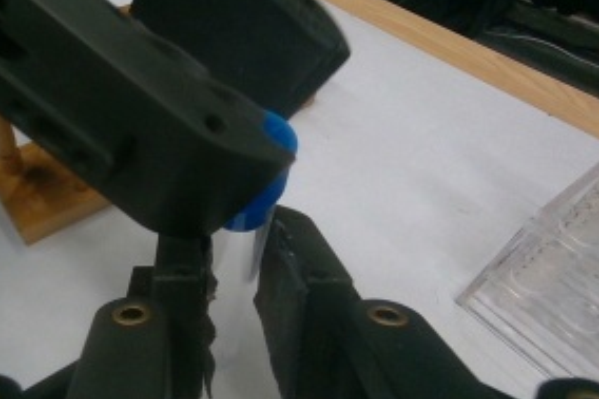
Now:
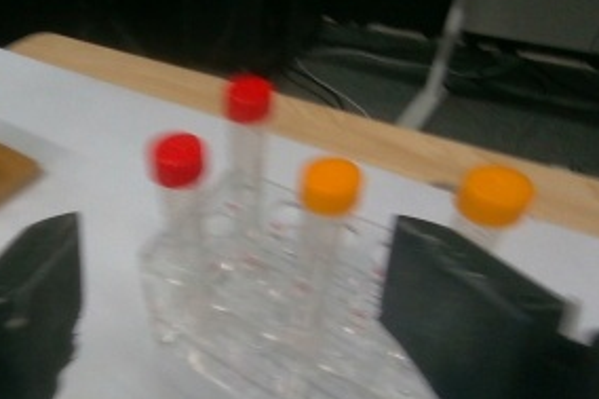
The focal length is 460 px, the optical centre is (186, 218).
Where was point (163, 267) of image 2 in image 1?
[548, 233]
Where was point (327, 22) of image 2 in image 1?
[522, 1]
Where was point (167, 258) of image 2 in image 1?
[559, 226]
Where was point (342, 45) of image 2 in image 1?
[531, 31]
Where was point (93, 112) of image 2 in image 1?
[355, 49]
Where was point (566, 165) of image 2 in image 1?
out of view
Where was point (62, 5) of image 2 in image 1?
out of view
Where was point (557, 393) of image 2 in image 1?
on the gripper
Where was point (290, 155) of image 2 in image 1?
[581, 147]
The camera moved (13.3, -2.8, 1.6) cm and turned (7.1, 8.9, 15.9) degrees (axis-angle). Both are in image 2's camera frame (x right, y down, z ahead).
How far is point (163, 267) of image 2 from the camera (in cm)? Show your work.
In image 1: (548, 233)
Lens distortion: small
Without the rotation = (548, 233) rotated by (-7.1, -8.9, -15.9) degrees = (443, 204)
Parallax in x = 443 − 163 = 280 px
Pixels from centre = 443 − 186 = 257 px
Depth = (focal length × move right − pixels from centre × move ahead) ÷ parallax = (460 × 13.3 − 257 × 1.6) ÷ 280 = (6118 − 411.2) ÷ 280 = 5706.8 ÷ 280 = 20.4 cm
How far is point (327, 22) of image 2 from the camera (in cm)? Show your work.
In image 1: (522, 1)
Lens distortion: small
Without the rotation = (522, 1) rotated by (-7.1, -8.9, -15.9) degrees = (356, 19)
Parallax in x = 356 − 327 = 29 px
Pixels from centre = 356 − 186 = 170 px
Depth = (focal length × move right − pixels from centre × move ahead) ÷ parallax = (460 × 13.3 − 170 × 1.6) ÷ 29 = (6118 − 272) ÷ 29 = 5846 ÷ 29 = 201.6 cm
